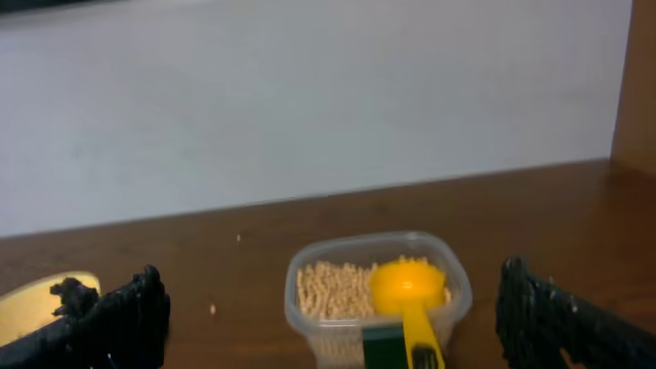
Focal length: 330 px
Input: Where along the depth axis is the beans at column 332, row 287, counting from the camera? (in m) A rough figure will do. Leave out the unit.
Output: 0.32
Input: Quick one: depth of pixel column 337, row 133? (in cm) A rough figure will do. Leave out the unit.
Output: 60
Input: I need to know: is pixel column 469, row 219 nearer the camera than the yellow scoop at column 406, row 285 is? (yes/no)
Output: no
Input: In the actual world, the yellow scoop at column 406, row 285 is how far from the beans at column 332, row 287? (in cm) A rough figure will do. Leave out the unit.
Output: 7
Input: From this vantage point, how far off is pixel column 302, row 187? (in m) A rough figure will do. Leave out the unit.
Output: 0.63
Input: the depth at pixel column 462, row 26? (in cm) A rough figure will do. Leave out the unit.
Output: 54
